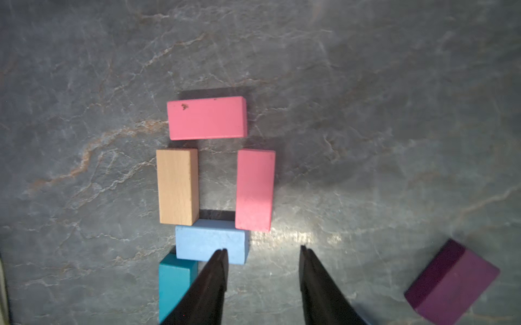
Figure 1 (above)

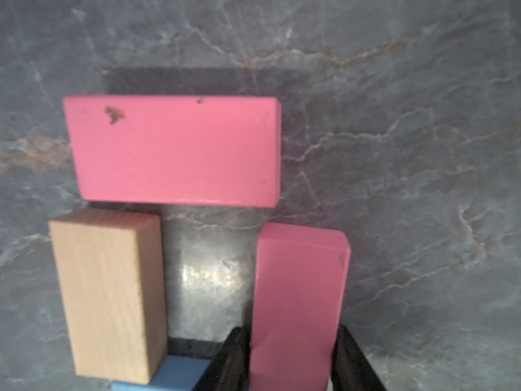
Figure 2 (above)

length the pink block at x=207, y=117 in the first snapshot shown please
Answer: approximately 2.5 in
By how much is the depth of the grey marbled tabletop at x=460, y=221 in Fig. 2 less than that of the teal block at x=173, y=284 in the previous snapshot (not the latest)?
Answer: 3.1 in
